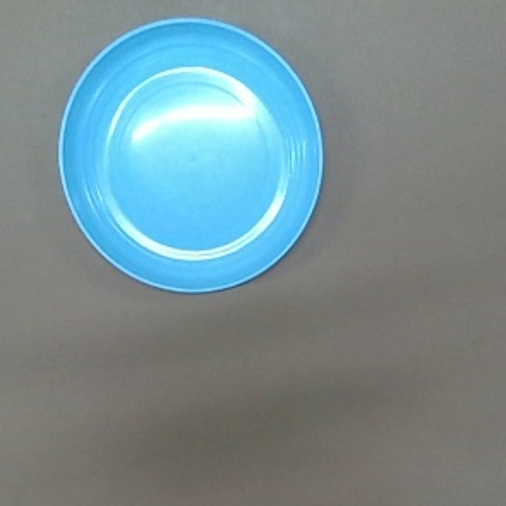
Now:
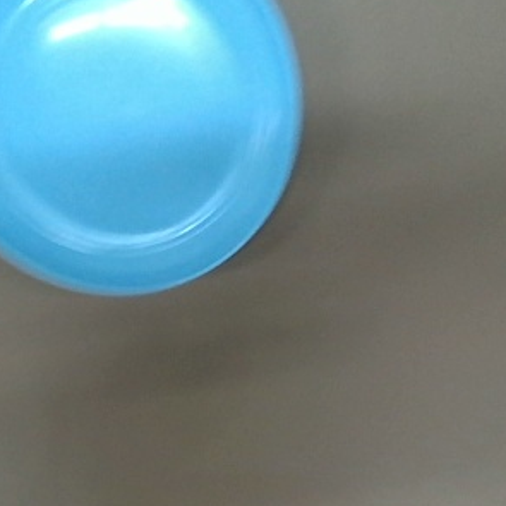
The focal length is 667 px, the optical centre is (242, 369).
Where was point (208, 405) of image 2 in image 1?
[262, 391]
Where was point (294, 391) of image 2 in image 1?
[330, 376]
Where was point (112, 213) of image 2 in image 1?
[188, 237]
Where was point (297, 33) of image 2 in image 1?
[316, 104]
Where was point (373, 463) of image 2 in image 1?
[399, 439]
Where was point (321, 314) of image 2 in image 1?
[347, 311]
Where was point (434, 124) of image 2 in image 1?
[420, 161]
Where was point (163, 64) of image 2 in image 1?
[224, 129]
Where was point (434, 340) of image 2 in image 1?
[438, 328]
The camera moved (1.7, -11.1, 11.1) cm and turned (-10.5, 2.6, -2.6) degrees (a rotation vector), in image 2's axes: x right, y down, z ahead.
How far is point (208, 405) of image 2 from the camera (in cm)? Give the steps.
Same point in image 1: (262, 391)
Lens distortion: small
Corrected for the turn = (262, 391) rotated by (10.5, -2.6, 2.6) degrees = (233, 268)
Disparity in y = 268 − 405 = -137 px
Pixels from centre = 268 − 369 = -101 px
Depth = (focal length × move down − pixels from centre × move ahead) ÷ disparity = (667 × (-11.1) − (-101) × 11.1) ÷ (-137) = (-7403.7 − (-1121.1)) ÷ (-137) = -6282.6 ÷ (-137) = 45.9 cm
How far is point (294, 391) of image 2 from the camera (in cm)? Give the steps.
Same point in image 1: (330, 376)
Lens distortion: small
Corrected for the turn = (330, 376) rotated by (10.5, -2.6, 2.6) degrees = (303, 256)
Disparity in y = 256 − 391 = -135 px
Pixels from centre = 256 − 369 = -113 px
Depth = (focal length × move down − pixels from centre × move ahead) ÷ disparity = (667 × (-11.1) − (-113) × 11.1) ÷ (-135) = (-7403.7 − (-1254.3)) ÷ (-135) = -6149.4 ÷ (-135) = 45.6 cm
